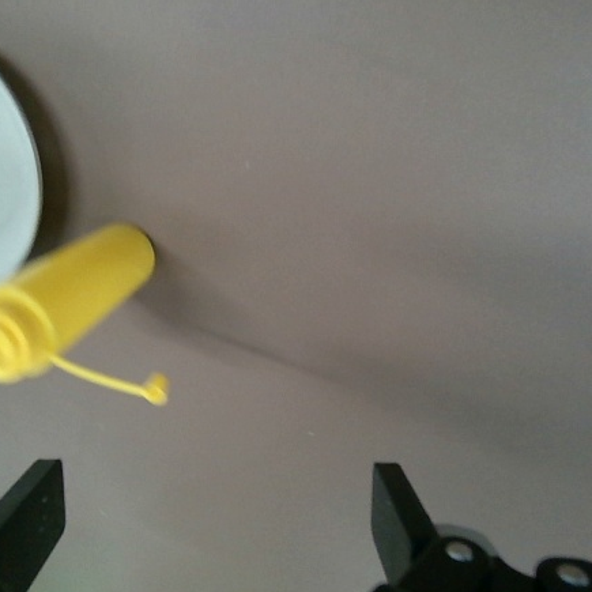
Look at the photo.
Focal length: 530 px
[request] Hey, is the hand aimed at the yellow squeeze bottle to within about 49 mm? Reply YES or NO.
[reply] NO
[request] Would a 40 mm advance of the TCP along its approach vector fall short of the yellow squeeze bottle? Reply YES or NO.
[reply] YES
